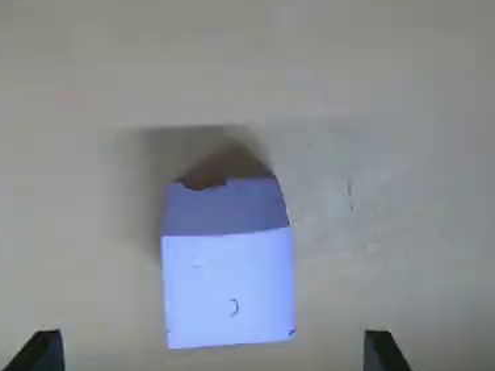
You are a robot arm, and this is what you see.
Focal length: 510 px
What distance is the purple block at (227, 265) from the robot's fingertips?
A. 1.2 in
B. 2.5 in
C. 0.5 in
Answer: B
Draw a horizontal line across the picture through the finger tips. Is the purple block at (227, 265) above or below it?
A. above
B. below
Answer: A
